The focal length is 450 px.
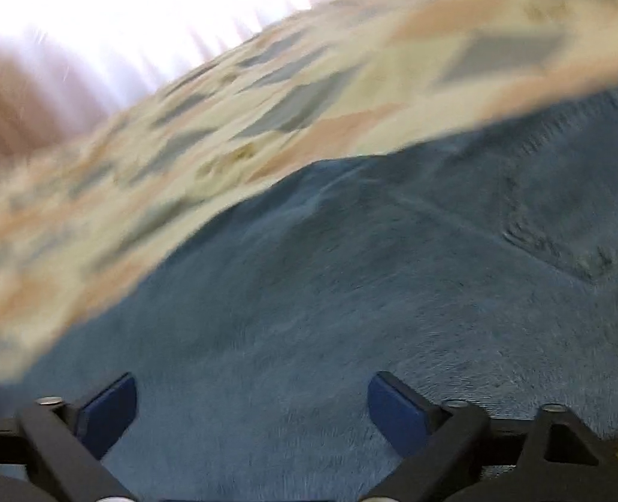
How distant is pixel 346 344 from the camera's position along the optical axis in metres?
0.214

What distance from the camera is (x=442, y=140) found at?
0.293 meters

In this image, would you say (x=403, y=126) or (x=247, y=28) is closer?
(x=403, y=126)

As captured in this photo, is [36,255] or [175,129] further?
[175,129]

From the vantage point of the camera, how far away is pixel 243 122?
62.0 cm

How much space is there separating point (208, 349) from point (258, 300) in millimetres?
41

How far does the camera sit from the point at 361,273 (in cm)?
24.7

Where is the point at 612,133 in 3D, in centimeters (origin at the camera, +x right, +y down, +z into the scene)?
(18.0, -7.1, 21.3)

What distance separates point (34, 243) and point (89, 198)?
0.423ft

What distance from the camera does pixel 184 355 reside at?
0.832ft

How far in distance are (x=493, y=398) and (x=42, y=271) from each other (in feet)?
1.984

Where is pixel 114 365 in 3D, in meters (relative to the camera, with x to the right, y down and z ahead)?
(-0.129, 0.076, 0.271)

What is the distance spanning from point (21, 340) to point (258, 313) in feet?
1.061

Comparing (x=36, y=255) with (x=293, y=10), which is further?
(x=293, y=10)

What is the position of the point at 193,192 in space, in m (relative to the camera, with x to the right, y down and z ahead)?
(-0.131, -0.068, 0.499)

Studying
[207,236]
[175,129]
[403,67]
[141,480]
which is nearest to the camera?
[141,480]

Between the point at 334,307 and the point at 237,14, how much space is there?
5.870ft

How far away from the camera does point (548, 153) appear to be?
0.769 ft

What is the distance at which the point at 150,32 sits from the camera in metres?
1.653

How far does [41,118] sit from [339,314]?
2.075 metres

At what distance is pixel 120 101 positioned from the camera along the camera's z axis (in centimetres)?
178.7

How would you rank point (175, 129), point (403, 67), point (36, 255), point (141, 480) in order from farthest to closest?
point (175, 129) → point (36, 255) → point (403, 67) → point (141, 480)

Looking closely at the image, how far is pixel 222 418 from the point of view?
20.6 cm
